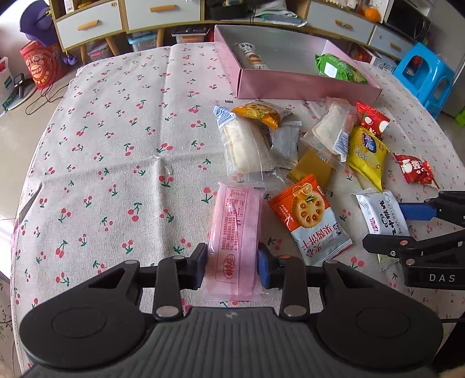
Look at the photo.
object width the pink snack packet (cm): 3.3
depth to the cherry-print cloth at (x=126, y=169) (cm): 19.7
